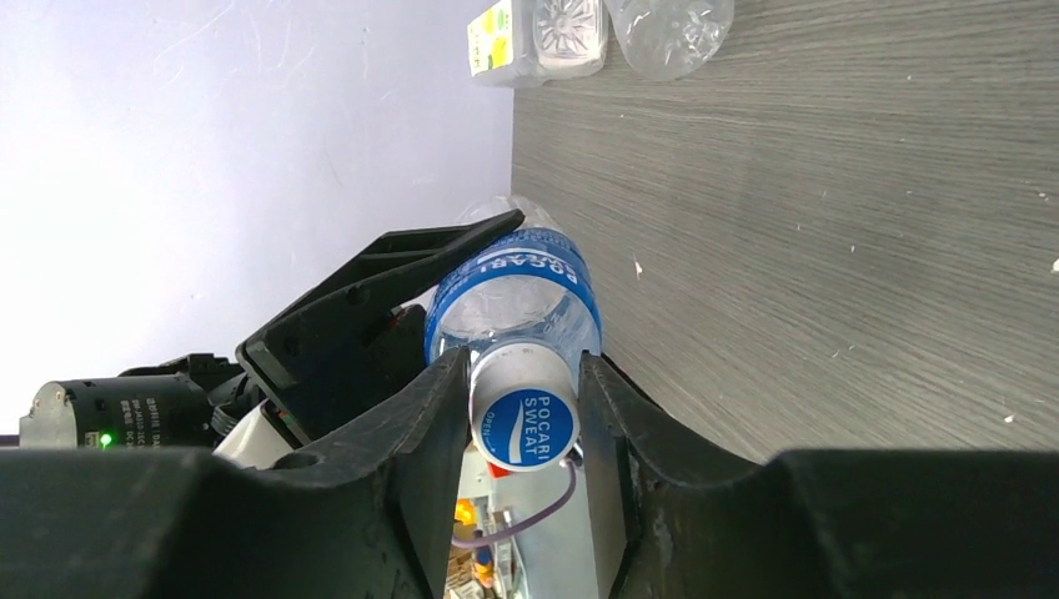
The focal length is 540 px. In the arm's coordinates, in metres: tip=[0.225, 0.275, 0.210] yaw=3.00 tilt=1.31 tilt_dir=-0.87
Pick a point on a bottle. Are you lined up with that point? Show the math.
Bottle: at (671, 31)
Where the gripper would land if lowered straight down: (521, 362)
Error right in the picture ~ -0.141 m (measured parallel to the ground, though from here the point appears right of the landing spot)
Error up in the picture ~ 0.138 m
Picture right, in the arm's axes = (cos(yaw), sin(yaw)) = (cos(3.00), sin(3.00)) = (-0.990, 0.141)
Picture up, in the arm's axes = (-sin(yaw), cos(yaw)) = (-0.141, -0.990)
Move = error right * picture right + error up * picture up = -0.141 * (-0.990, 0.141) + 0.138 * (-0.141, -0.990) = (0.120, -0.157) m
Goal = tip + move = (0.225, 0.275) + (0.120, -0.157) = (0.345, 0.118) m
Length of the move = sqrt(0.120**2 + (-0.157)**2) = 0.198 m
Lined up (within 0.02 m)? 0.198 >= 0.02, so no
